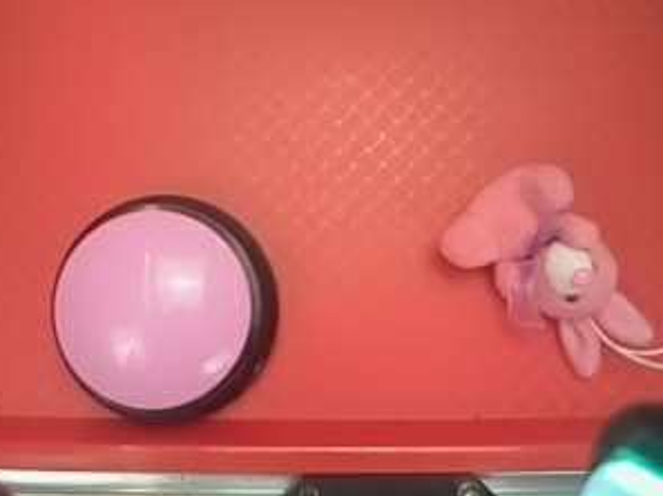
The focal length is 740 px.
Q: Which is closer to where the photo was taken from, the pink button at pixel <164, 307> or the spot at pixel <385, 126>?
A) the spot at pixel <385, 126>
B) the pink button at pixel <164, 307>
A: B
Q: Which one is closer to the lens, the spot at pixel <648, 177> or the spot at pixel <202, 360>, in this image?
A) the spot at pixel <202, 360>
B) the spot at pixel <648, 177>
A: A
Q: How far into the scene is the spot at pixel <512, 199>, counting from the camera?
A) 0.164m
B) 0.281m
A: B
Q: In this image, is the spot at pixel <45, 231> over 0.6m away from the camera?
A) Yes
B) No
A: B
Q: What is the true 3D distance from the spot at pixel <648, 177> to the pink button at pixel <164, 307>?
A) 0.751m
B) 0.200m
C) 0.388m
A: B
